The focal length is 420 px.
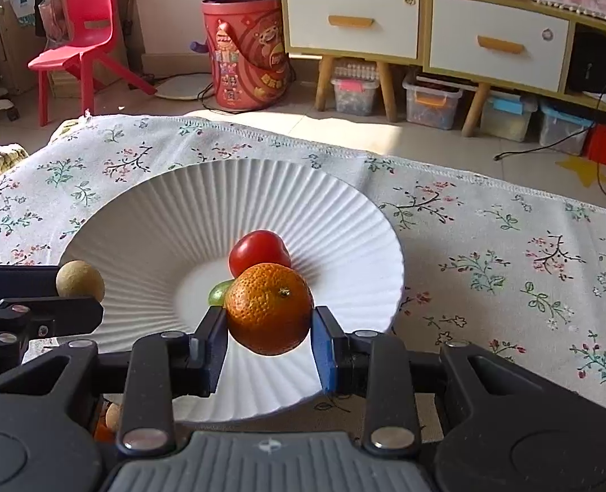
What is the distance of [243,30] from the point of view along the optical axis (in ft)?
3.543

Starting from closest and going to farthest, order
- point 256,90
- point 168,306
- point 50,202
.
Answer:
point 168,306 → point 50,202 → point 256,90

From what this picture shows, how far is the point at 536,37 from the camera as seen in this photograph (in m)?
0.808

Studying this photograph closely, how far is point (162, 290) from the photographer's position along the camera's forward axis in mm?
257

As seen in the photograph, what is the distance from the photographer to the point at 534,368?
21.9 centimetres

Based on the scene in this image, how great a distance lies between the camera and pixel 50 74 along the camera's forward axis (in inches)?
51.86

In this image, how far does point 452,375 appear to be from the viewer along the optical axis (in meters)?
0.081

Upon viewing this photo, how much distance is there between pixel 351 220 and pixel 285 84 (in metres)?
1.108

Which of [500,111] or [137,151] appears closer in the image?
[137,151]

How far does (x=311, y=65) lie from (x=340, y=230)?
3.711 ft

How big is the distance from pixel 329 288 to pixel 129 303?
12.1 centimetres

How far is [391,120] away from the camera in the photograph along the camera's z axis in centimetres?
115.4

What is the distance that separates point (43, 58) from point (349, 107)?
40.65 inches

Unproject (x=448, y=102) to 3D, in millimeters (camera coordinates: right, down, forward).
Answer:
(405, -386, 1058)

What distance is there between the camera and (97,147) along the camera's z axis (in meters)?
0.396

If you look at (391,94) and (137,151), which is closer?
(137,151)

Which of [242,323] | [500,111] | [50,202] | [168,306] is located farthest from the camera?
[500,111]

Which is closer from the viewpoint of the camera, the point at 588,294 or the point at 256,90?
the point at 588,294

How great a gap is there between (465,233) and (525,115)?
0.907 m

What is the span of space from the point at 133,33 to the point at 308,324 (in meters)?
1.783

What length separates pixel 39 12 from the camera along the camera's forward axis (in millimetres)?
1190

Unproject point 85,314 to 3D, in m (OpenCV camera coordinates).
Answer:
(-0.095, 0.032, 0.166)

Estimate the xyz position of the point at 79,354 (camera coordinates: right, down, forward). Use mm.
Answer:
(-48, 24, 79)
